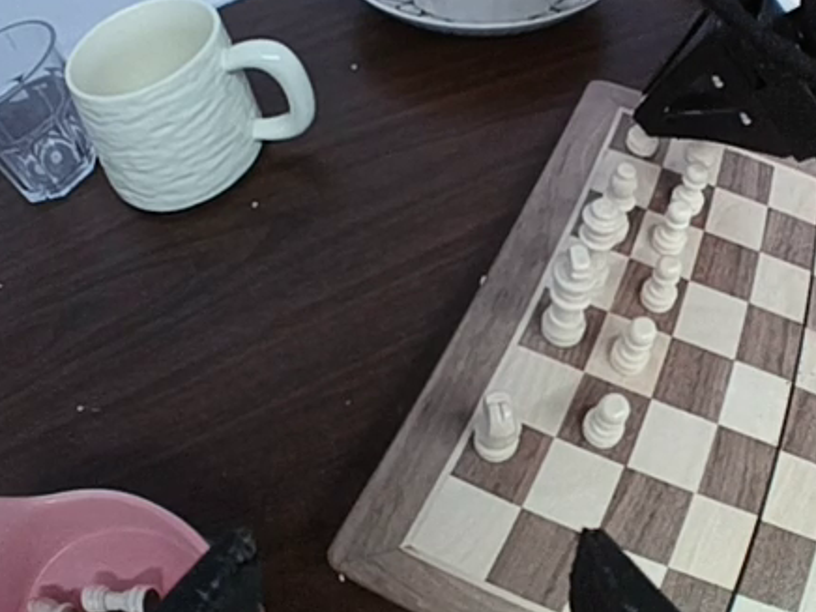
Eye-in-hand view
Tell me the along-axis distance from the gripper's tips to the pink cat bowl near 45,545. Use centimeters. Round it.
8 cm.
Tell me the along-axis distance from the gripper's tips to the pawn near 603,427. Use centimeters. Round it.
11 cm.
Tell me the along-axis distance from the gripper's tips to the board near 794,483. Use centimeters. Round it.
8 cm.
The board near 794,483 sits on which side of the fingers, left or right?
Right.
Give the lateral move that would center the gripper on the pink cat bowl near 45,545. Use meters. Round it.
Left: 0.16 m.
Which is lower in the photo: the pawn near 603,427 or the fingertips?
The fingertips.
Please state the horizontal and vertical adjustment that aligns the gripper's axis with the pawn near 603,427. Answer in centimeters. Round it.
Right: 7 cm and down: 7 cm.
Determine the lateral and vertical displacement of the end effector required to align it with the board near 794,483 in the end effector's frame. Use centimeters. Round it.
Right: 15 cm and down: 9 cm.
